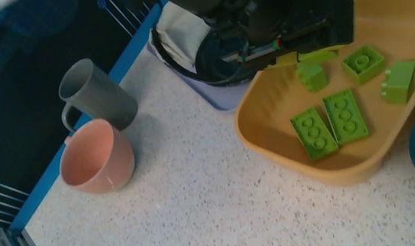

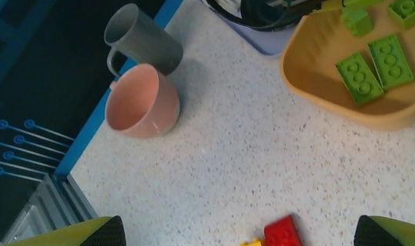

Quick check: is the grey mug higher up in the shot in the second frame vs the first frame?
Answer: yes
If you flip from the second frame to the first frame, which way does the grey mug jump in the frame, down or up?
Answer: down
